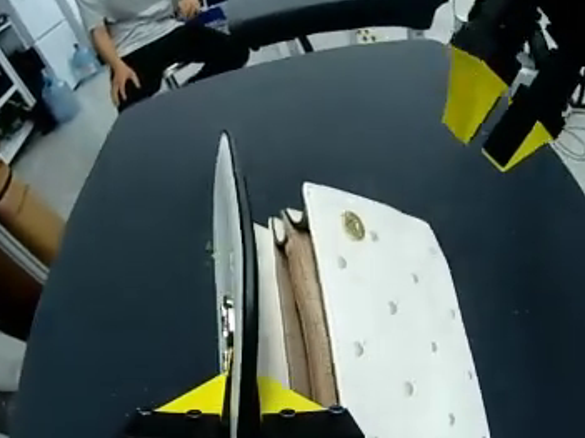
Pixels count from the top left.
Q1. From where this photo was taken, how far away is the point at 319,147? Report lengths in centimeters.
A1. 44 centimeters

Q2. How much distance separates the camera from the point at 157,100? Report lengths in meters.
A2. 0.65 meters

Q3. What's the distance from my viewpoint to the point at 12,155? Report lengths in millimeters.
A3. 2431 millimeters

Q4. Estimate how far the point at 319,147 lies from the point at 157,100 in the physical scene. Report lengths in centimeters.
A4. 39 centimeters

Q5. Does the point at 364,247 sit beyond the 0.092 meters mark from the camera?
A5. Yes

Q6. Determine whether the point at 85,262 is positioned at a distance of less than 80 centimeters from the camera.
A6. Yes

